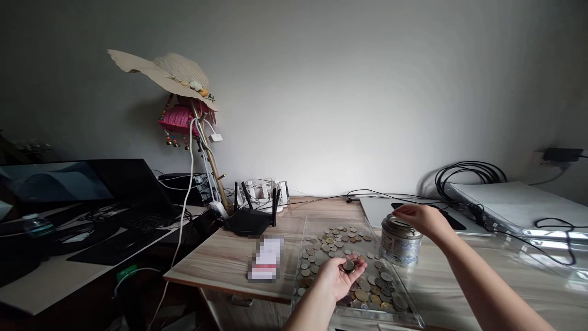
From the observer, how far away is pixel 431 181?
2.605 feet

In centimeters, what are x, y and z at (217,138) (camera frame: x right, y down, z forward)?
(-43.2, -18.2, 75.4)

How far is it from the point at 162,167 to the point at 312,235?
132.9 centimetres

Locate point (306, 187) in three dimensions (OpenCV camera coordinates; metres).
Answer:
(0.044, 0.217, 1.023)

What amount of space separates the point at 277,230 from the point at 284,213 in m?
0.200

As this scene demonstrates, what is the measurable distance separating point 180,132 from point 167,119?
9.4 centimetres

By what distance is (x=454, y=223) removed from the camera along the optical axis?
574mm

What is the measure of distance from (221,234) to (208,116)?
0.835 m

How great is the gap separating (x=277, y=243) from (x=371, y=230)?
0.353 metres

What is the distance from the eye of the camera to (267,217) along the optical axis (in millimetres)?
632

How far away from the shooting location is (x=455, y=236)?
274 mm

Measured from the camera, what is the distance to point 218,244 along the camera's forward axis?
1.715 feet

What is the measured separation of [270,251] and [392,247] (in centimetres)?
36.1

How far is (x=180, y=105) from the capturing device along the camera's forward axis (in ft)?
2.400

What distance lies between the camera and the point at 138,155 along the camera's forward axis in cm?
115.5

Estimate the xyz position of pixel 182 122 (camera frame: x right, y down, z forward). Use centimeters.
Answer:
(-57.1, -27.2, 69.6)

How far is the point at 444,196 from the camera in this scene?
740 mm

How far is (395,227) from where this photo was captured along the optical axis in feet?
1.240
